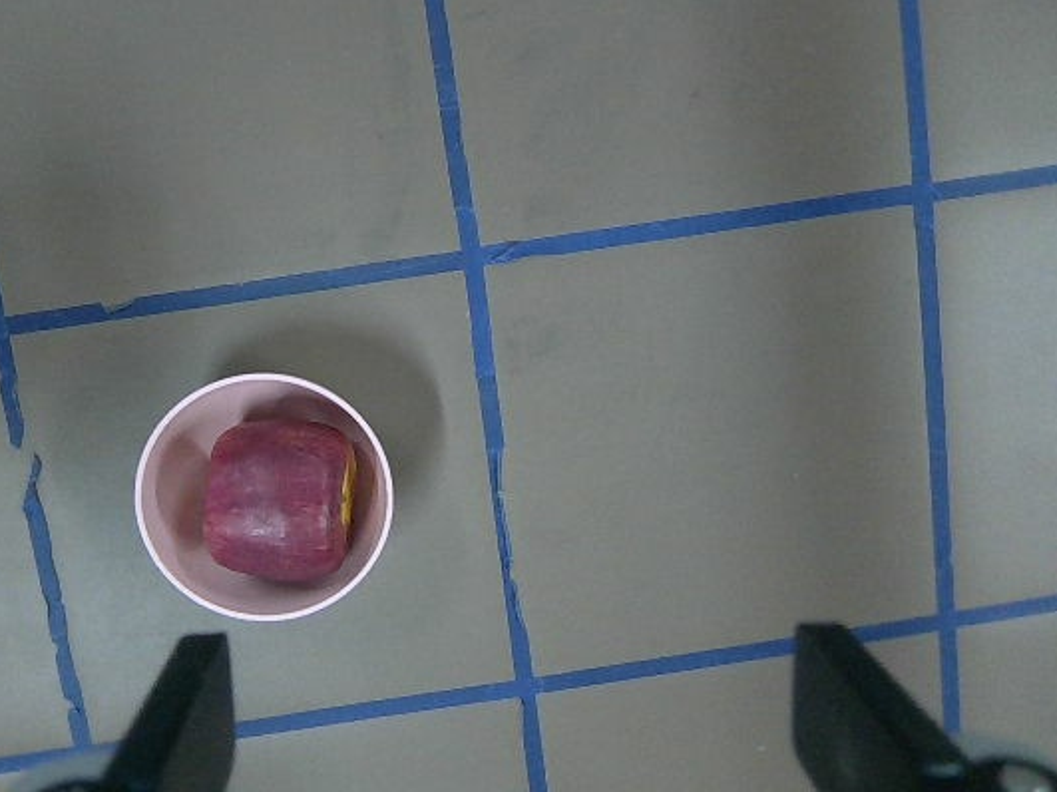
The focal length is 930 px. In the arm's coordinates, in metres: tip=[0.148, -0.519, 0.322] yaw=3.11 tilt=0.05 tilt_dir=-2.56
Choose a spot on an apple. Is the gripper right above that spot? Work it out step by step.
Apple: pixel (281, 474)
Going straight down, the gripper lands at: (440, 383)
Offset right in the image ≈ -0.074 m
Offset up in the image ≈ -0.030 m
Image right, in the arm's axes = (cos(yaw), sin(yaw)) = (cos(3.11), sin(3.11)) = (-1.000, 0.032)
Image up, in the arm's axes = (-sin(yaw), cos(yaw)) = (-0.032, -1.000)
Move = offset right × image right + offset up × image up = -0.074 × (-1.000, 0.032) + (-0.030) × (-0.032, -1.000) = (0.075, 0.028) m
Goal = tip + move = (0.148, -0.519) + (0.075, 0.028) = (0.223, -0.491) m
Length of the move = √(0.075² + 0.028²) = 0.080 m
Lined up (within 0.02 m)? 0.080 ≥ 0.02, so no
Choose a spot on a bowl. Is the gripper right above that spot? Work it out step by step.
Bowl: pixel (176, 454)
Going straight down, the gripper lands at: (440, 383)
Offset right in the image ≈ -0.128 m
Offset up in the image ≈ -0.026 m
Image right, in the arm's axes = (cos(yaw), sin(yaw)) = (cos(3.11), sin(3.11)) = (-1.000, 0.032)
Image up, in the arm's axes = (-sin(yaw), cos(yaw)) = (-0.032, -1.000)
Move = offset right × image right + offset up × image up = -0.128 × (-1.000, 0.032) + (-0.026) × (-0.032, -1.000) = (0.129, 0.022) m
Goal = tip + move = (0.148, -0.519) + (0.129, 0.022) = (0.277, -0.497) m
Length of the move = √(0.129² + 0.022²) = 0.131 m
Lined up (within 0.02 m)? 0.131 ≥ 0.02, so no
